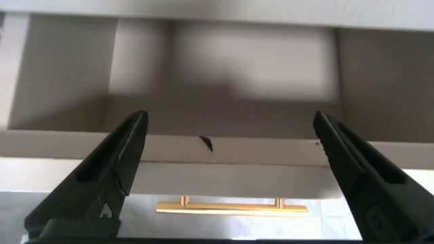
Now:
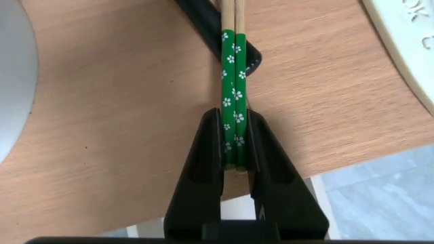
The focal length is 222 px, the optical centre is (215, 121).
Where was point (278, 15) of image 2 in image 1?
out of view
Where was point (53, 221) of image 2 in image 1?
out of view
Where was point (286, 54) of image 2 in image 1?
out of view
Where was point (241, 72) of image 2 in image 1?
out of view
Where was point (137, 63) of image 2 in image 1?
out of view
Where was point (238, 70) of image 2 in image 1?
out of view
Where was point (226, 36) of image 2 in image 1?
out of view
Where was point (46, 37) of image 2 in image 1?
out of view
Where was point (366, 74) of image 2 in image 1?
out of view
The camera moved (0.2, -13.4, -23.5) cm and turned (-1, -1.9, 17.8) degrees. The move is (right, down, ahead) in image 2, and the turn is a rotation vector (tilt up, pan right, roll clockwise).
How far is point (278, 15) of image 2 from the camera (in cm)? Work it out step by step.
Match in image 1: out of view, so can't triangulate
Depth by eye ≈ 13.7 cm
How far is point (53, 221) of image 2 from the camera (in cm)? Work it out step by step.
Match in image 1: out of view, so can't triangulate
Depth by eye ≈ 12.5 cm
